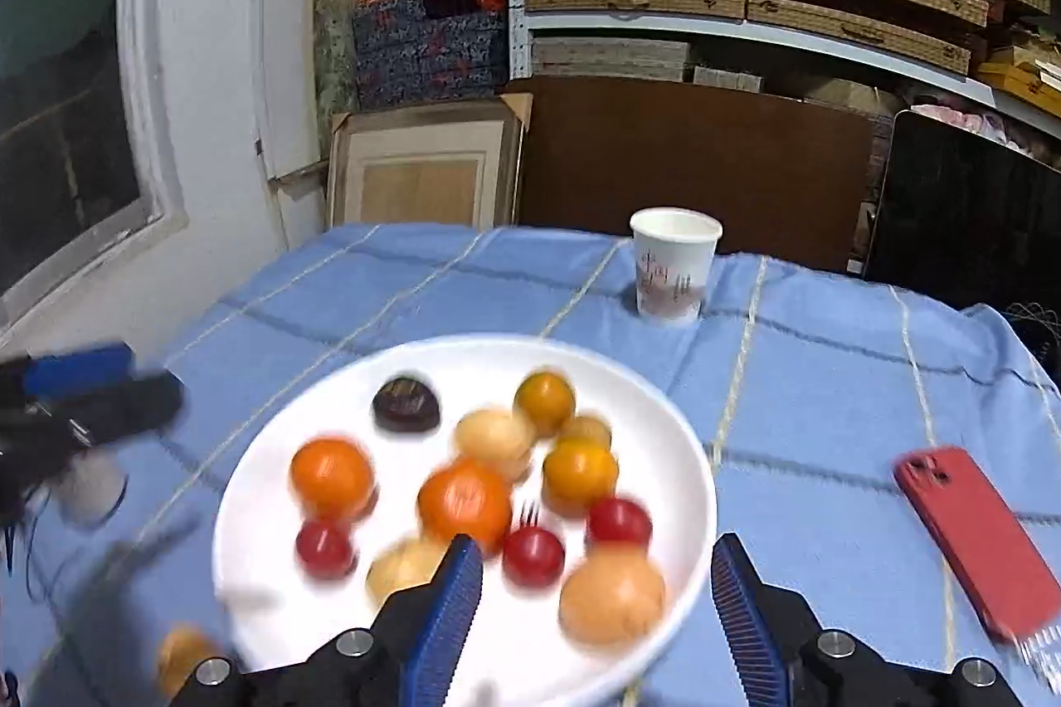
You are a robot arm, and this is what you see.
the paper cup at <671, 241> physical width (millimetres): 59
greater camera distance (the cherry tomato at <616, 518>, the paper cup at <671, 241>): paper cup
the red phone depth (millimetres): 212
